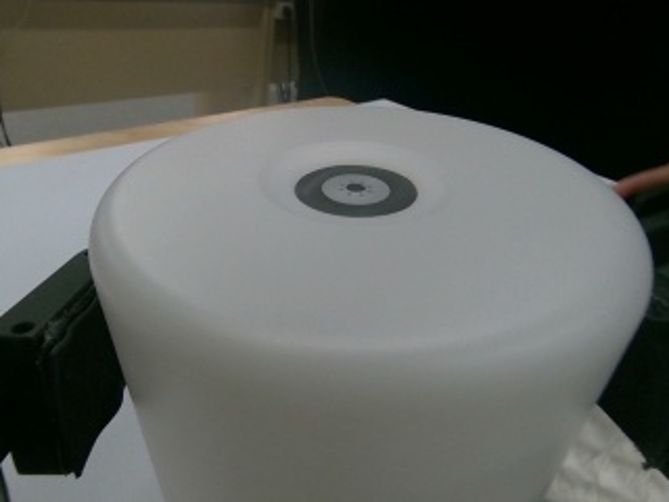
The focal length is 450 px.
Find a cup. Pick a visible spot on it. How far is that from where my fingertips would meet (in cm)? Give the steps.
Where the fingertips would meet: pixel (335, 276), depth ≈ 11.2 cm
Cup: pixel (375, 314), depth ≈ 5.1 cm
Forward = object depth − fingertip depth = 5.1 − 11.2 = -6.1 cm
Right of the fingertips ≈ -0.1 cm
Down from the fingertips ≈ 0.1 cm
Straight-line distance = √(forward² + right² + down²) = √((-6.1)² + (-0.1)² + 0.1²) = 6.1 cm
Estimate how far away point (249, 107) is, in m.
1.999
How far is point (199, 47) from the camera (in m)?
1.712
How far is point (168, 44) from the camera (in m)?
1.631
